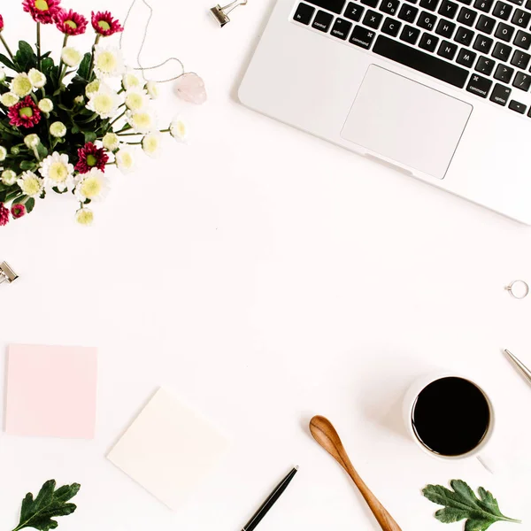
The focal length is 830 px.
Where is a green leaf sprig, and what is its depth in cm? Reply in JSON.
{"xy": [47, 506], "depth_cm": 78.6}
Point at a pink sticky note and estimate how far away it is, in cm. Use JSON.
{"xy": [51, 391], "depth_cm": 78.8}
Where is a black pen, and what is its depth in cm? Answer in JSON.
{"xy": [270, 502], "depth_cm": 79.1}
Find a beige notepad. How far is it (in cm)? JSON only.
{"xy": [169, 450], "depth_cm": 79.2}
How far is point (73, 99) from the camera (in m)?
0.653
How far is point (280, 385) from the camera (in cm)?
79.7
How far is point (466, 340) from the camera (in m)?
0.798
